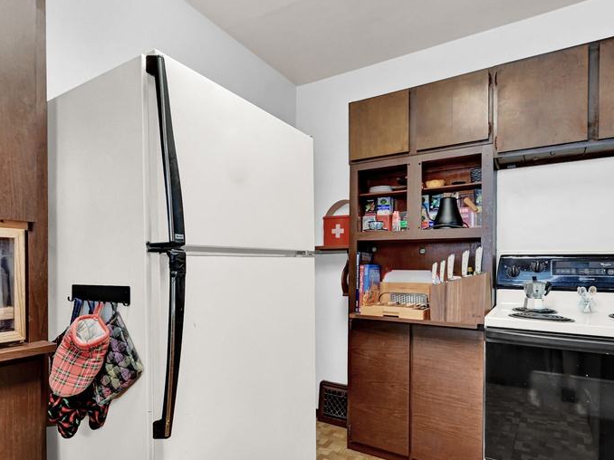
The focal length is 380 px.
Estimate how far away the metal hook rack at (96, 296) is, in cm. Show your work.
Edge pixels: (71, 293), (130, 295)
Actual span: about 18.3 cm
Span in pixels = sqrt((130 - 71)^2 + (295 - 293)^2) = 59 px
Distance = focal length * actual span / span in pixels = 380 * 18.3 / 59 = 117.9 cm
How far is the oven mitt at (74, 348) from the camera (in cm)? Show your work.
Edge pixels: (103, 303), (56, 396)
Actual span: about 30.5 cm
Span in pixels = sqrt((103 - 56)^2 + (396 - 303)^2) = 104 px
Distance = focal length * actual span / span in pixels = 380 * 30.5 / 104 = 111.4 cm
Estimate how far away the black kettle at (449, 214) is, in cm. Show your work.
Edge pixels: (433, 225), (466, 225)
Actual span: about 20.5 cm
Span in pixels = 466 - 433 = 33 px
Distance = focal length * actual span / span in pixels = 380 * 20.5 / 33 = 236.1 cm
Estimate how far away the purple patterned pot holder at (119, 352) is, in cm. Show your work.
Edge pixels: (119, 312), (98, 404)
Actual span: about 27.7 cm
Span in pixels = sqrt((119 - 98)^2 + (404 - 312)^2) = 94 px
Distance = focal length * actual span / span in pixels = 380 * 27.7 / 94 = 112.0 cm
